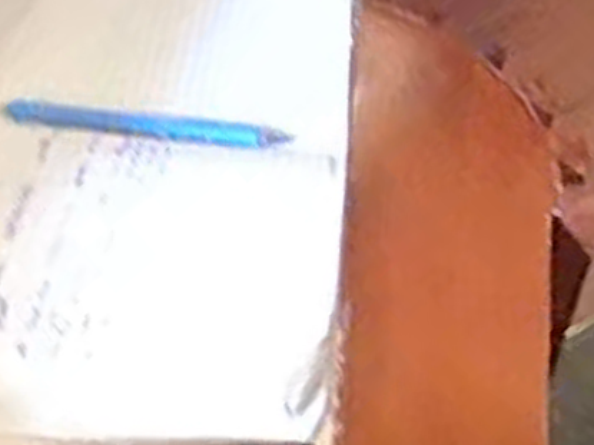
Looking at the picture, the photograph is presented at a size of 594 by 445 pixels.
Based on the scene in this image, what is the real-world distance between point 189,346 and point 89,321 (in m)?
0.045

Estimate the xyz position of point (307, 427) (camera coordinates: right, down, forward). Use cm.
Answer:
(0.3, 7.5, 39.6)

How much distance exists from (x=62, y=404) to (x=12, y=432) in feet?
0.072

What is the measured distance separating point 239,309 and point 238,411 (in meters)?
0.046

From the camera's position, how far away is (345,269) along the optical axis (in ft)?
1.562

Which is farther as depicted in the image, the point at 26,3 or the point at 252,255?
the point at 26,3

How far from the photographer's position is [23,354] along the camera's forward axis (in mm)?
416

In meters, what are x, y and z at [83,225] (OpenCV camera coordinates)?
(-0.093, 0.001, 0.456)

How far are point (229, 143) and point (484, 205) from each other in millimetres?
127

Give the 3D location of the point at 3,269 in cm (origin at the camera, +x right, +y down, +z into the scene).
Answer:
(-12.4, 2.0, 44.0)

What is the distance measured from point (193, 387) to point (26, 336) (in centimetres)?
7.4

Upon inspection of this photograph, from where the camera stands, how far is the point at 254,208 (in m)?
0.474

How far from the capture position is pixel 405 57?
1.969ft

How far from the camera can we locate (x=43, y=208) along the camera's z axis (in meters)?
0.461

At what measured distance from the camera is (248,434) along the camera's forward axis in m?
0.394

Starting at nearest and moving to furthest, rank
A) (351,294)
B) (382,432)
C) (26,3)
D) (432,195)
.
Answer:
1. (382,432)
2. (351,294)
3. (432,195)
4. (26,3)

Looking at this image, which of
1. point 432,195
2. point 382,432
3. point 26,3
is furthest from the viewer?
point 26,3

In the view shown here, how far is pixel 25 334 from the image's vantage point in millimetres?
423

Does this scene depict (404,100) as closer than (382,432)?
No

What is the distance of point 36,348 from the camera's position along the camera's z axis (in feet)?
1.371

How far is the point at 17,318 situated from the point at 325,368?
0.415 ft

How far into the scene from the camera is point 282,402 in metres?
0.398

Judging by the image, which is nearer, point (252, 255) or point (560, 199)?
point (252, 255)
